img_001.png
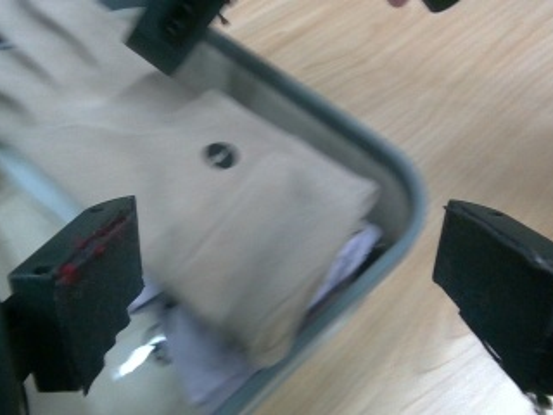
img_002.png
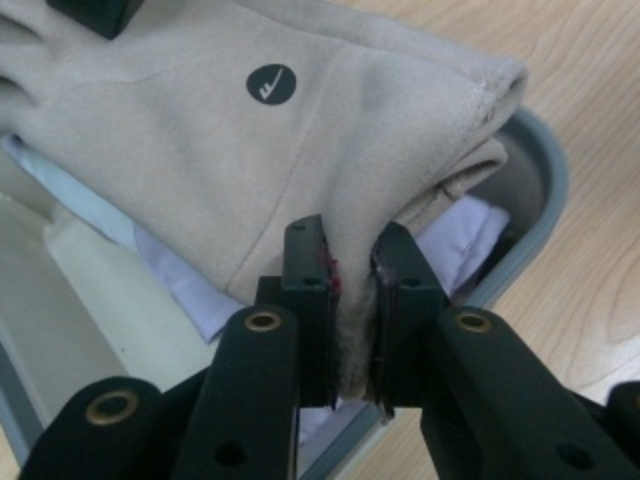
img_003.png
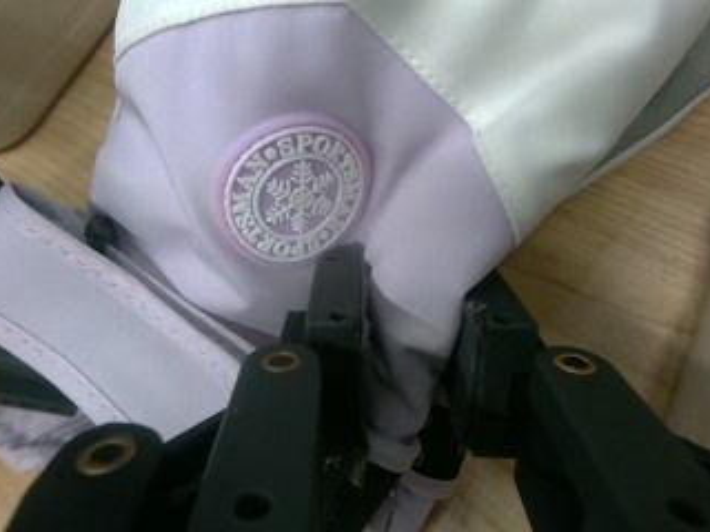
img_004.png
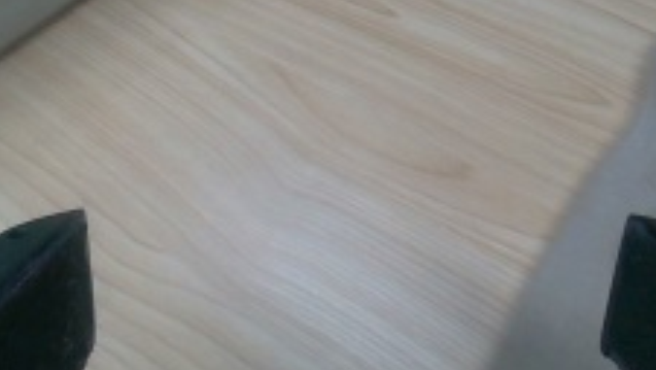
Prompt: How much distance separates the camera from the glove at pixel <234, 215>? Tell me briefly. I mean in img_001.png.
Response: About 15.2 cm.

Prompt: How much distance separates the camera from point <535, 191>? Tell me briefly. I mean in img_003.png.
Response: It's roughly 7.7 cm from the lens.

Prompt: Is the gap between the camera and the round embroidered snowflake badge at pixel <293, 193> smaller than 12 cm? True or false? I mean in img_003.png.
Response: True

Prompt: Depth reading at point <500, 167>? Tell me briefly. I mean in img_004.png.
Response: Roughly 23.9 cm from the viewpoint.

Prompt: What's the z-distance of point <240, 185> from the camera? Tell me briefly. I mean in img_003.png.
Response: Approximately 8.1 cm.

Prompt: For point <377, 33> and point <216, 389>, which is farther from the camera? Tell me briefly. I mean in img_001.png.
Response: The farther one is point <377, 33>.

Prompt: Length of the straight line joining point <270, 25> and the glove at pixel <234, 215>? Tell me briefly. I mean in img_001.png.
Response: I'd say 30.0 cm.

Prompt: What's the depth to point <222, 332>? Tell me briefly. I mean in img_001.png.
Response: I'd say 13.8 cm.

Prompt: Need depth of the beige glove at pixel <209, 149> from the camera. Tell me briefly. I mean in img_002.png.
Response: It's about 12.9 cm away.

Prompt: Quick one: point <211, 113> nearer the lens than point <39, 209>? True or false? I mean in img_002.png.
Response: True

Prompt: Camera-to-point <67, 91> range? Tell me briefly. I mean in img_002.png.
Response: That's 14.1 cm.

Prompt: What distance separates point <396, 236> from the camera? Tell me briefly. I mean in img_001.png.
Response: The depth is 16.7 cm.

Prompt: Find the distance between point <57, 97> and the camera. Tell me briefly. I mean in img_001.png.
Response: Maybe 19.0 cm.

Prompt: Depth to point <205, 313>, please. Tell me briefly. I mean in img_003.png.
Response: About 9.2 cm from the camera.

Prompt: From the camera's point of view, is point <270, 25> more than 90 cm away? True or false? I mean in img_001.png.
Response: False

